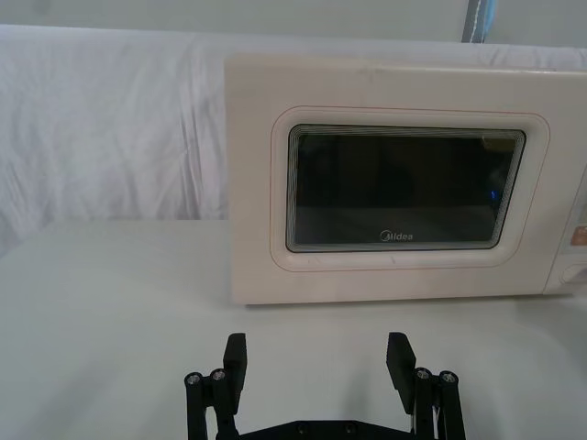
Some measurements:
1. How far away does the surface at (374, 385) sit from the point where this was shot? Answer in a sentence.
Along the camera's viewing axis, the surface at (374, 385) is 29.9 centimetres out.
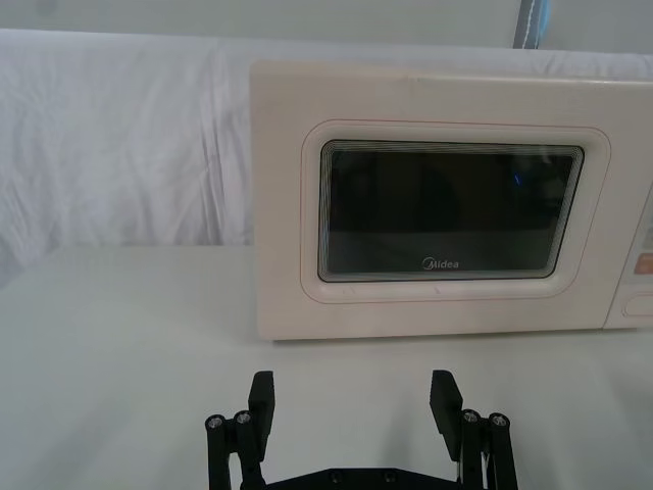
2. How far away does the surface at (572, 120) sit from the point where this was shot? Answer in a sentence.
Along the camera's viewing axis, the surface at (572, 120) is 32.2 centimetres out.
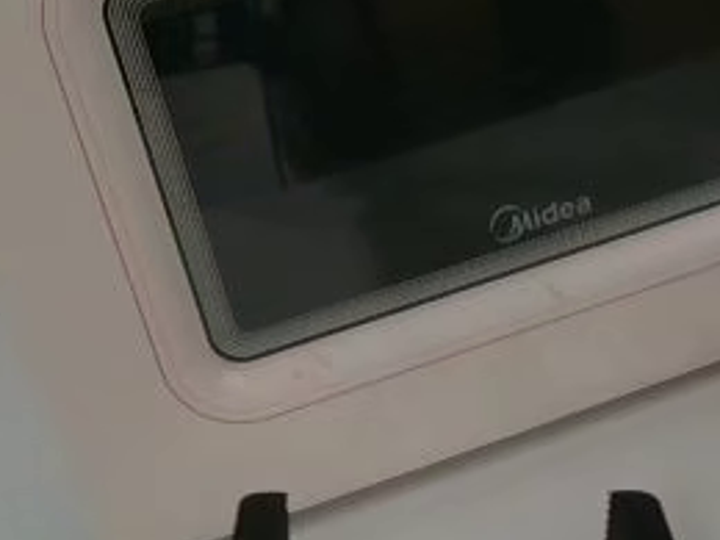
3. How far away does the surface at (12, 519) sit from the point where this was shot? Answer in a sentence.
Along the camera's viewing axis, the surface at (12, 519) is 43.7 centimetres out.
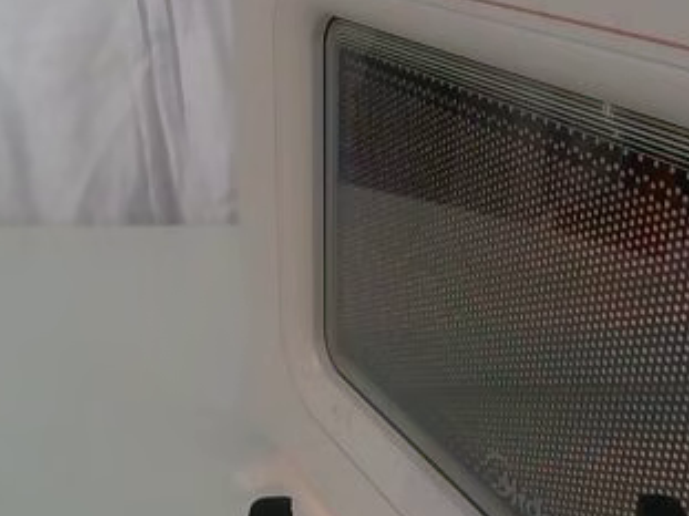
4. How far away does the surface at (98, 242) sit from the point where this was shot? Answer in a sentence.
Along the camera's viewing axis, the surface at (98, 242) is 61.5 centimetres out.
